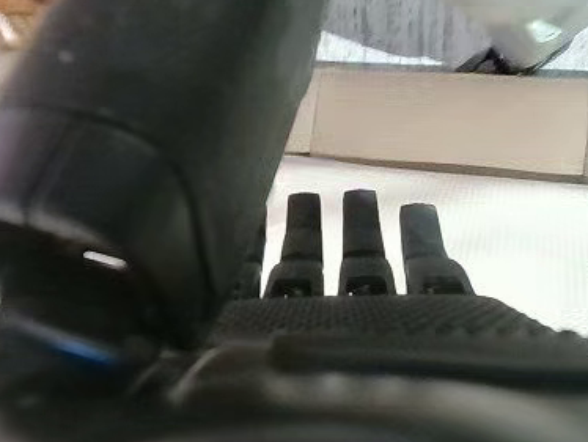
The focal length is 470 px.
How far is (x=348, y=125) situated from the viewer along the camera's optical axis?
406mm

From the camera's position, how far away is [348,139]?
0.404m

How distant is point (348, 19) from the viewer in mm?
638

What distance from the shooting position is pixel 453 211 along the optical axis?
0.895 ft

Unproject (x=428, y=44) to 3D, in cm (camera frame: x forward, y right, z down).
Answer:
(61.0, 17.8, -23.4)

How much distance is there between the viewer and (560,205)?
0.269 m

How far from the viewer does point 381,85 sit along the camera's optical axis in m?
0.401

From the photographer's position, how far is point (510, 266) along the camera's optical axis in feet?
0.792

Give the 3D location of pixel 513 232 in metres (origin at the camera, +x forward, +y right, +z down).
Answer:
(0.256, 0.117, 0.005)

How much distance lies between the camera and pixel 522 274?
23.7cm

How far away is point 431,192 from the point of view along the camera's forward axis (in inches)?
11.59
